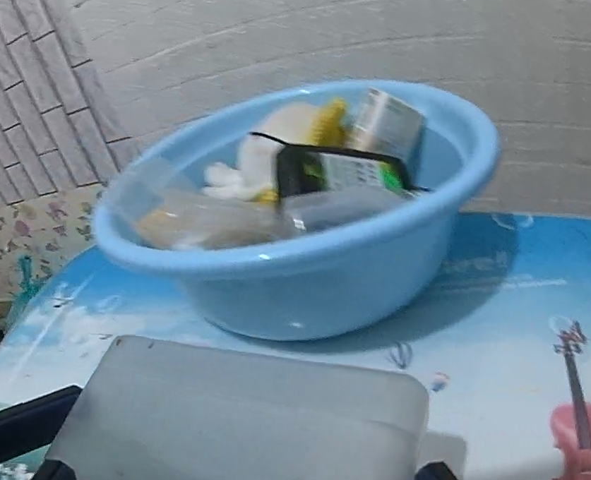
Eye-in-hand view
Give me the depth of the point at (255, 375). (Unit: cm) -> 11.7 cm.
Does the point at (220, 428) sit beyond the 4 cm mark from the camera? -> Yep.
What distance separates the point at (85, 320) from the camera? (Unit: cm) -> 33.3 cm.
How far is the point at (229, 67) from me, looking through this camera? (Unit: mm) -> 723 mm.
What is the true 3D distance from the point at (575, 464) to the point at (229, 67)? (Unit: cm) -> 74.1 cm.
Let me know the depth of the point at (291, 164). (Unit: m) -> 0.242 m.
